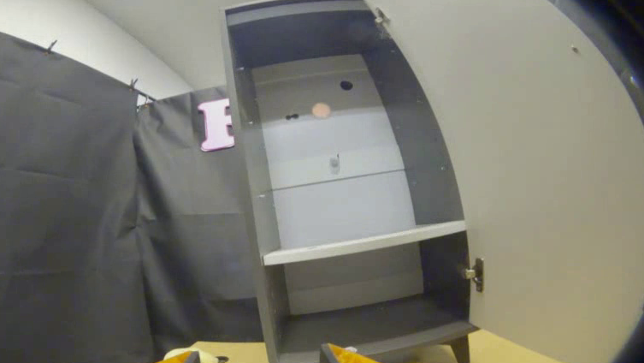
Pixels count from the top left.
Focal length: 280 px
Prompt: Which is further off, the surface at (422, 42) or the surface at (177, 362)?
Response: The surface at (422, 42)

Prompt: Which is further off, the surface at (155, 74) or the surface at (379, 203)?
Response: The surface at (155, 74)

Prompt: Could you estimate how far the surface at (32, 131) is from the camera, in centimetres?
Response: About 56.1 cm

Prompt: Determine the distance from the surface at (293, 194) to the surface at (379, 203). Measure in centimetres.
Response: About 23.1 cm

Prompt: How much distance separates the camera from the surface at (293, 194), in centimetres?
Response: About 71.8 cm

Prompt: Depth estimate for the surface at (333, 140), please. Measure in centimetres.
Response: About 75.9 cm

